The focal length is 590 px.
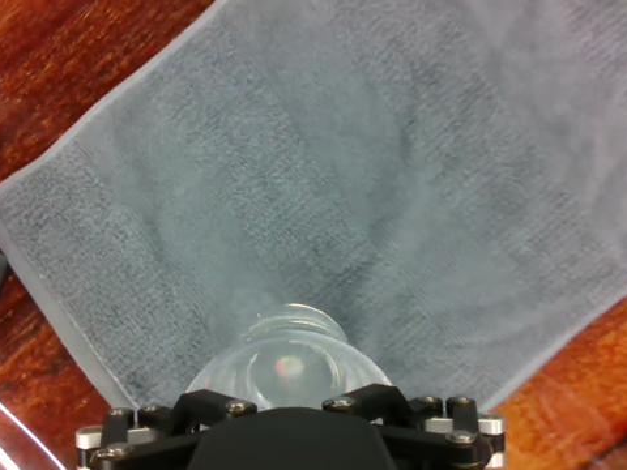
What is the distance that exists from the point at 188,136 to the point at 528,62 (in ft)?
0.747

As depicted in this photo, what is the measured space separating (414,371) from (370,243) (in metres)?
0.091

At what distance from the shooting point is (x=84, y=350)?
398mm

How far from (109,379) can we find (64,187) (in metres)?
0.134

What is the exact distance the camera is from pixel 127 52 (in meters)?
0.393

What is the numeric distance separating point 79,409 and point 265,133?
0.228 meters

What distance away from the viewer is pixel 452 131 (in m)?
0.393

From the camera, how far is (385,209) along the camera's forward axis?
0.395m

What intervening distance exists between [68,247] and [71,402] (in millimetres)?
107

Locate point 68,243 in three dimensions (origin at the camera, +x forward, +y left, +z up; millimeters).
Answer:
(395, 166, -6)

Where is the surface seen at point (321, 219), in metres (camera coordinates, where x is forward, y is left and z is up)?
(0.395, -0.006, 0.010)

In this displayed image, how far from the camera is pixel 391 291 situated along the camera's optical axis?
0.396 metres

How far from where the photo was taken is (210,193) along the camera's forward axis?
1.291 ft

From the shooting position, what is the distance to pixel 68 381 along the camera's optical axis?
1.317 ft

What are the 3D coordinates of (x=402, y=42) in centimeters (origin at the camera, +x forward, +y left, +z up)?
(39.1, -5.8, 12.6)

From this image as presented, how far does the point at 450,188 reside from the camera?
395 mm

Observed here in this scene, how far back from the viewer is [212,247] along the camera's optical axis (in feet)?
1.296

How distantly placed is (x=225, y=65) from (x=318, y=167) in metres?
0.091
